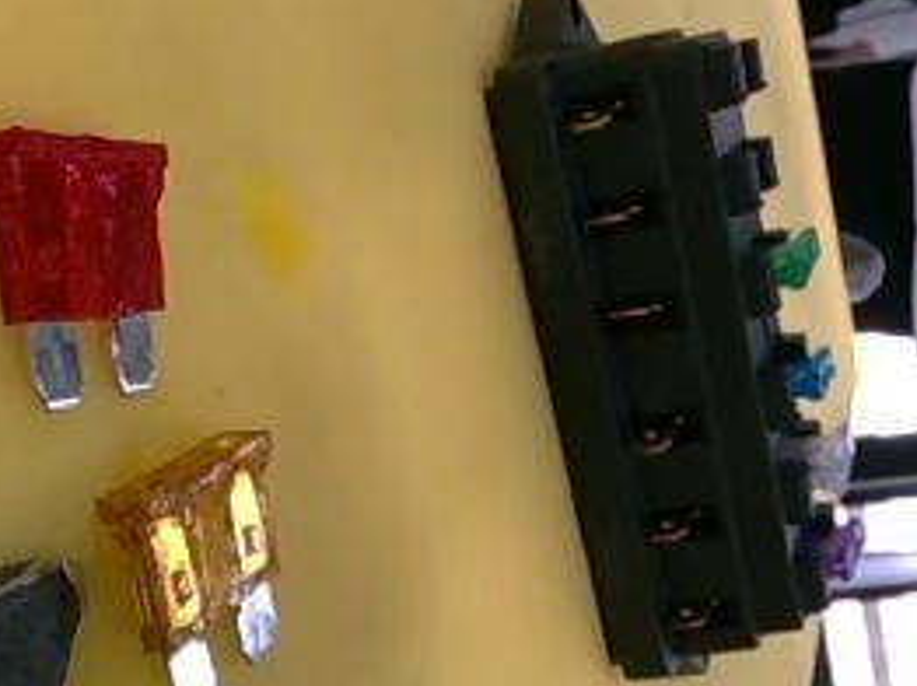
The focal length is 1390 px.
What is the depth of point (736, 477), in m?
0.209
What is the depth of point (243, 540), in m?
0.117
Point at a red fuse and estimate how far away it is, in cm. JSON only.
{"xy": [71, 239], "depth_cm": 10.1}
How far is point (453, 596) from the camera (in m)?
0.165
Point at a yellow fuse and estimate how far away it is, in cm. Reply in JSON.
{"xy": [194, 554], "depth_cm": 11.0}
